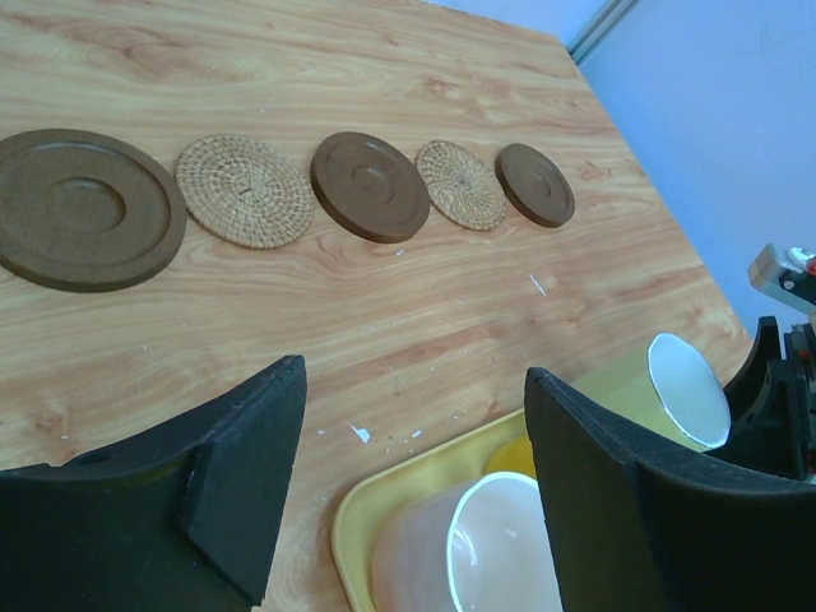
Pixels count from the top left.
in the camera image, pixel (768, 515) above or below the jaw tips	below
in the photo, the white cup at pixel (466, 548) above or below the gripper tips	below
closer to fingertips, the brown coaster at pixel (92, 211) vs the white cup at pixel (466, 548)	the white cup
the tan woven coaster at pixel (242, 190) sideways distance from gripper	left by 12.9 centimeters
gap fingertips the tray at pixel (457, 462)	22.4 centimeters
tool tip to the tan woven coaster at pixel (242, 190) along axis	21.2 centimeters
